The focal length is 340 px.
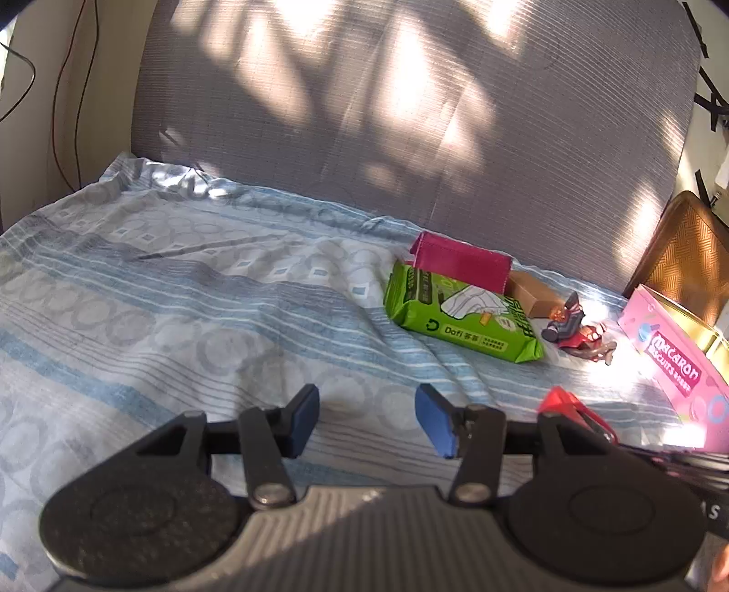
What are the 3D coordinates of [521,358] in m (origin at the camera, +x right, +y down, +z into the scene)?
(0.114, 0.035, 0.242)

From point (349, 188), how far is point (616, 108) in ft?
1.240

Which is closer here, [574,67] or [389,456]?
[389,456]

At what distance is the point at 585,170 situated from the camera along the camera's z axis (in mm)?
350

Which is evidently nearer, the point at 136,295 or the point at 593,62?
the point at 136,295

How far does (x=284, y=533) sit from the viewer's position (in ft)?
0.158

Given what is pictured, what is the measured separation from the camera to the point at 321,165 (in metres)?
0.373

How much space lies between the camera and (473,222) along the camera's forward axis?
1.325 feet

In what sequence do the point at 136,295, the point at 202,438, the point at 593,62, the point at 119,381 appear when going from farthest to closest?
1. the point at 593,62
2. the point at 136,295
3. the point at 119,381
4. the point at 202,438

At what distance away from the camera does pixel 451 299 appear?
0.833ft

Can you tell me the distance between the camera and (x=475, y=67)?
0.971 ft

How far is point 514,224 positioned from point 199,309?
0.375m

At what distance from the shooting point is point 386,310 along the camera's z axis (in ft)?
0.766

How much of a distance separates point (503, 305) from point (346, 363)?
153 mm

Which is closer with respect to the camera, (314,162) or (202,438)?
(202,438)

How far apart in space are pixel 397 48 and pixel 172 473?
406 mm

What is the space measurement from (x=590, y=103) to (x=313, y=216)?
383mm

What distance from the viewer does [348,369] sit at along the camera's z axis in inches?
7.56

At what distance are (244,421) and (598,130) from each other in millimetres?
481

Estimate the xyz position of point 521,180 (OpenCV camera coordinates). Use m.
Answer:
(0.185, -0.165, 0.369)

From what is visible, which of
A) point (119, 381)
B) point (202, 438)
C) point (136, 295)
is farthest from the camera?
point (136, 295)

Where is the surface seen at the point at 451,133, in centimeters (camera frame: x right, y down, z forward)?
(9.1, -20.7, 34.5)

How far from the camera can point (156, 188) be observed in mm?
339
